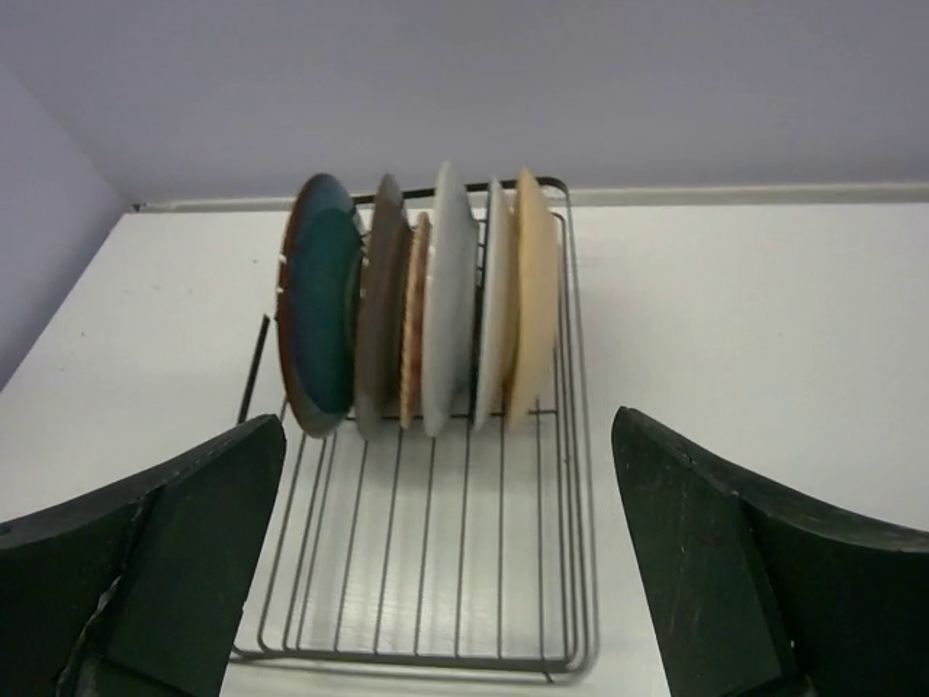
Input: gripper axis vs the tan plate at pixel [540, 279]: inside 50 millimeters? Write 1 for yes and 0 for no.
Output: 0
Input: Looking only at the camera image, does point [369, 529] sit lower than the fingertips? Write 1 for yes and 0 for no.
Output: 1.
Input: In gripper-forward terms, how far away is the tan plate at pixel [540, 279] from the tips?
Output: 7 inches in the pointing direction.
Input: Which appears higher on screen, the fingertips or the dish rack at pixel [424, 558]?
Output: In the picture, the fingertips appear higher than the dish rack at pixel [424, 558].
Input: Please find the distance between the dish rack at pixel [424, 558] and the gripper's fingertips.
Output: That's about 13 inches.
